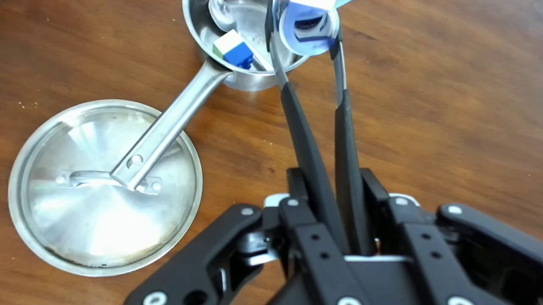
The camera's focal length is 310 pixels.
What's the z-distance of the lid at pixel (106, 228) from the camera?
33.7 cm
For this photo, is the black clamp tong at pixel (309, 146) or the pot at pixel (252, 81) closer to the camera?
The black clamp tong
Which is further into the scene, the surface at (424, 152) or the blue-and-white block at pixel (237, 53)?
The surface at (424, 152)
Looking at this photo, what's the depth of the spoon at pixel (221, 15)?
39.4 cm
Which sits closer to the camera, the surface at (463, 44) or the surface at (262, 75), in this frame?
The surface at (262, 75)
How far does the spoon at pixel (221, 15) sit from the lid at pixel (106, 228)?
28.8 cm
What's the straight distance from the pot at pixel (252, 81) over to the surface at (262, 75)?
2.4 cm
